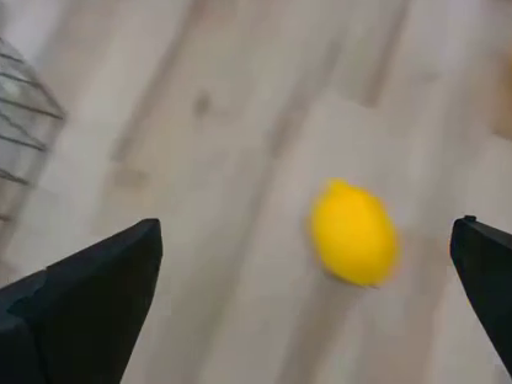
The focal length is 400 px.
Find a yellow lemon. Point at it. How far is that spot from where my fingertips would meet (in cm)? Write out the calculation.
Where the fingertips would meet: pixel (310, 236), depth ≈ 11.0 cm
Yellow lemon: pixel (356, 241), depth ≈ 23.7 cm
Ahead = object depth - fingertip depth = 23.7 - 11.0 = 12.7 cm
Right of the fingertips ≈ 3.9 cm
Down from the fingertips ≈ 2.6 cm
Distance = √(ahead² + right² + down²) = √(12.7² + 3.9² + 2.6²) = 13.5 cm
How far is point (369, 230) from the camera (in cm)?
23.8
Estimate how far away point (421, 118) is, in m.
0.306
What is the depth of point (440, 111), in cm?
30.8
